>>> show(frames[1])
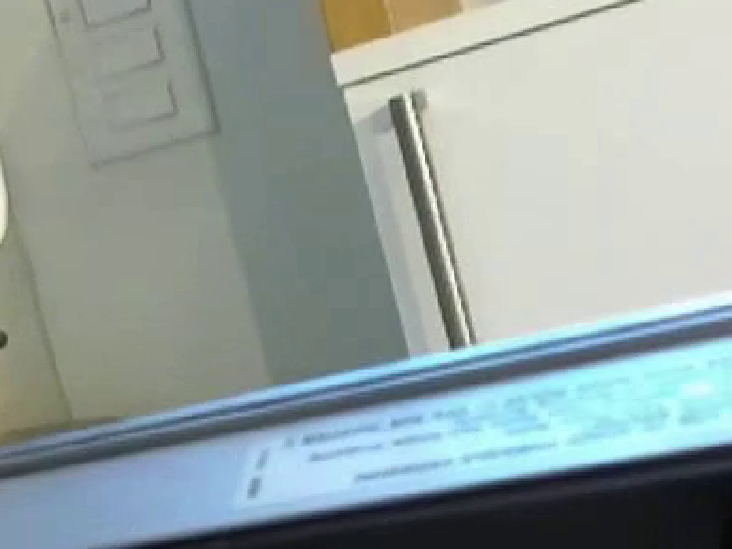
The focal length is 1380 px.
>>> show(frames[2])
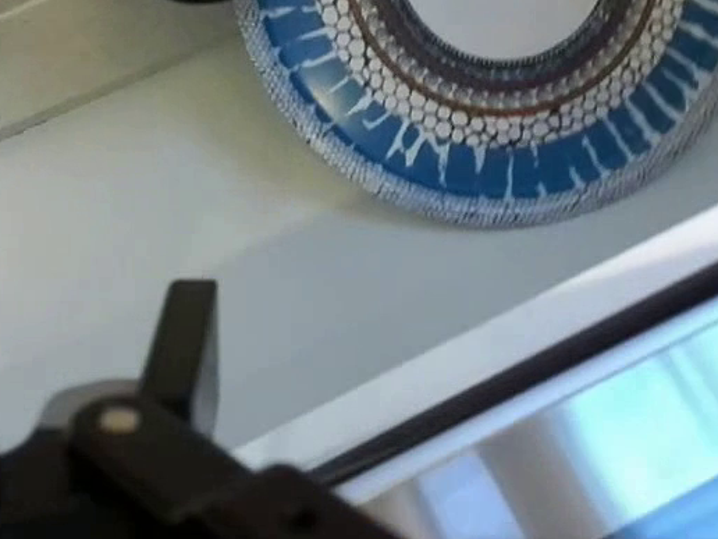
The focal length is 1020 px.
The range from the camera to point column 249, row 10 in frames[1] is 1.182 meters.
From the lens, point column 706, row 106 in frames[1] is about 0.827 meters away.
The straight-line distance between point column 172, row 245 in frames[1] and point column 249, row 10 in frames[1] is 0.214 meters.
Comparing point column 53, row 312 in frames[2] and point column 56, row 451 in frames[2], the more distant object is point column 53, row 312 in frames[2].
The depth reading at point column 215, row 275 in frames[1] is 1.226 meters.
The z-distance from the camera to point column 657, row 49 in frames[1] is 0.828 meters.
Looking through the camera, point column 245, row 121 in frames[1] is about 1.197 meters away.
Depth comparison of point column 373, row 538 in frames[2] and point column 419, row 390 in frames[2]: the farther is point column 419, row 390 in frames[2].
